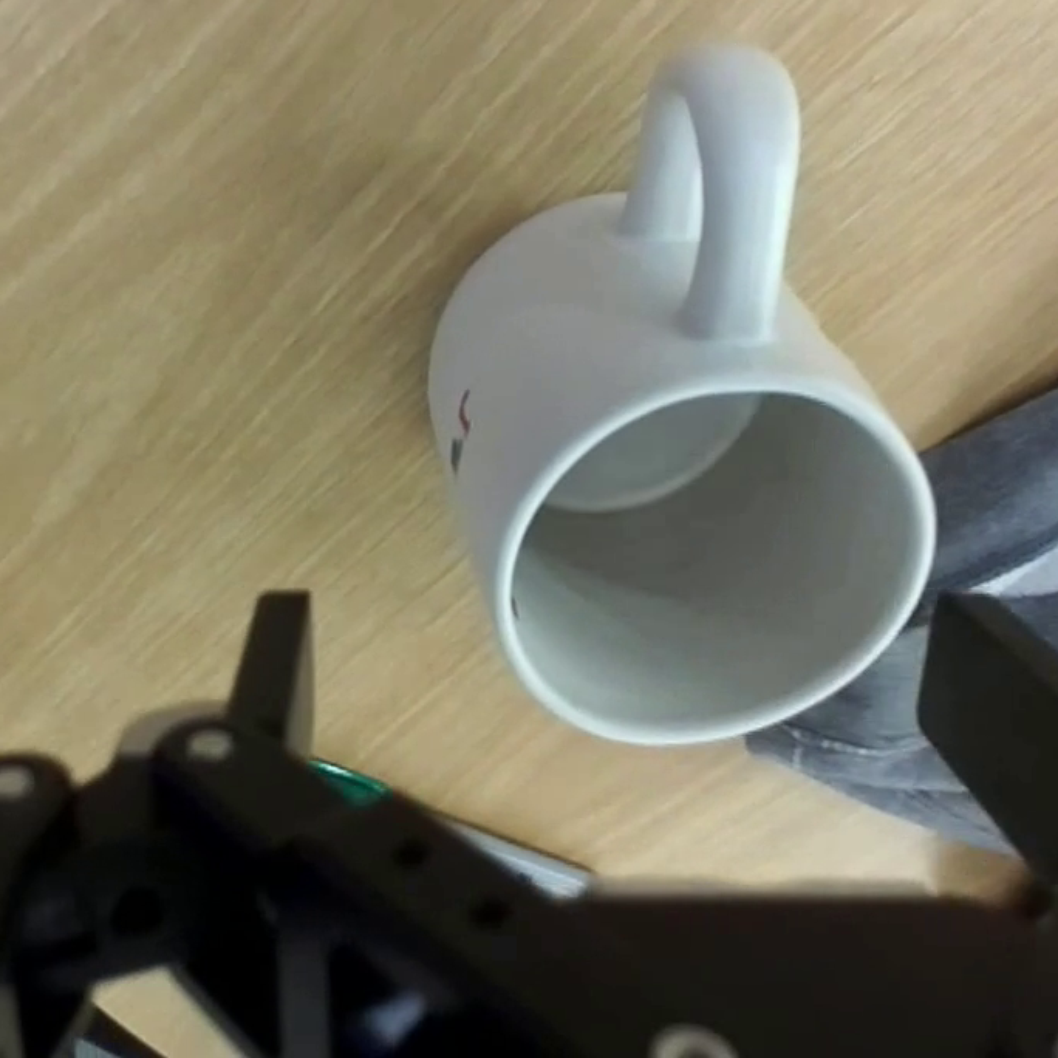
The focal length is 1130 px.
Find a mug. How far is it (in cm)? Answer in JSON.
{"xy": [579, 308], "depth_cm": 22.9}
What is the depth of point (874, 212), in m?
0.29
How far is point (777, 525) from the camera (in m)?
0.28
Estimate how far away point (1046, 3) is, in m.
0.27
